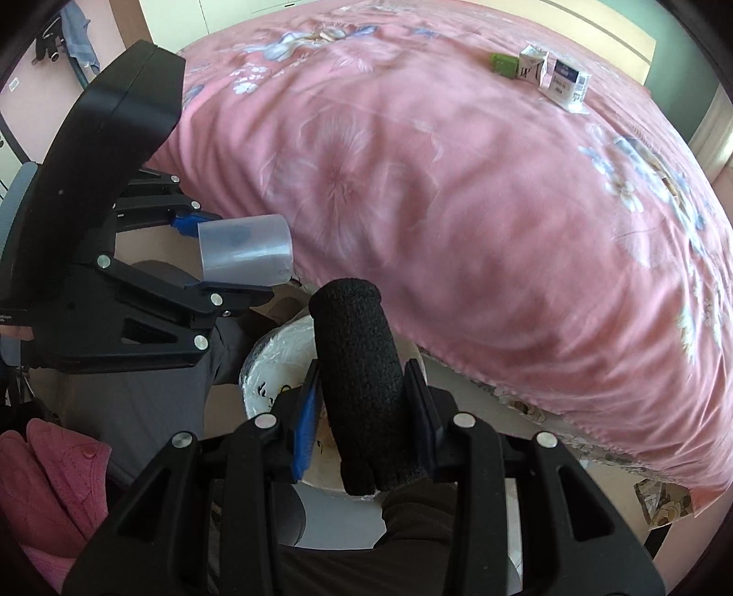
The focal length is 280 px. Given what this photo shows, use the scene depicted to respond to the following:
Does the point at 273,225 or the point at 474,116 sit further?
the point at 474,116

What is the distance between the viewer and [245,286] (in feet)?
0.495

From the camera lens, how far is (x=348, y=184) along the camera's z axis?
201 mm

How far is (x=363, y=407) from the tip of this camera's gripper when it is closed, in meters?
0.040

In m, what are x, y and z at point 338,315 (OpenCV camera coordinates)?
(-0.010, 0.006, 0.110)

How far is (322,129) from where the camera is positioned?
200 mm

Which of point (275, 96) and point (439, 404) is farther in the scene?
point (275, 96)

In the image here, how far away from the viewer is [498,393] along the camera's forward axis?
34.1cm

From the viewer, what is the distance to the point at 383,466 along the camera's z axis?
79mm

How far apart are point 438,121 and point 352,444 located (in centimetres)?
21.9

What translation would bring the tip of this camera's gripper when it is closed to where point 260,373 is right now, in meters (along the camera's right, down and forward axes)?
(-0.152, 0.071, 0.257)

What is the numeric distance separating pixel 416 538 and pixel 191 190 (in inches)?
20.21

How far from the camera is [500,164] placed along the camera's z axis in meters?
0.166

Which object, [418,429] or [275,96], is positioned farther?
[275,96]

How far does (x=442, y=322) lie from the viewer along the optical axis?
0.230 meters

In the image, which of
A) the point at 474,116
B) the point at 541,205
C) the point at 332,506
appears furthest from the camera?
the point at 332,506

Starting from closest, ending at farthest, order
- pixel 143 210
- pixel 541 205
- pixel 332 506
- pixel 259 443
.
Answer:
pixel 259 443
pixel 143 210
pixel 541 205
pixel 332 506

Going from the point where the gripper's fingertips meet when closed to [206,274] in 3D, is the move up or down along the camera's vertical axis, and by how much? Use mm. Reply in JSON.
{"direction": "up", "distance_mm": 51}

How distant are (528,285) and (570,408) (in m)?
0.150

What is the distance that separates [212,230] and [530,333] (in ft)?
0.726

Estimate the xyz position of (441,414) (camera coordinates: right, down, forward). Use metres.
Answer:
(0.024, 0.036, 0.081)

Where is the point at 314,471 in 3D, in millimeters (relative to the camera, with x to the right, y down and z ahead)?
(-68, 236, 334)

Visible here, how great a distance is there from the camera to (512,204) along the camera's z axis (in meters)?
0.162

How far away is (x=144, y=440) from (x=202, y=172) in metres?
0.296

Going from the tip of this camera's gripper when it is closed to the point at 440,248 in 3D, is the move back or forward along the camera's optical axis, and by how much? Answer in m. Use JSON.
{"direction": "forward", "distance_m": 0.059}

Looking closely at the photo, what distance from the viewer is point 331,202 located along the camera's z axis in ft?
0.697

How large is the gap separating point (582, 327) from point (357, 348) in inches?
6.54
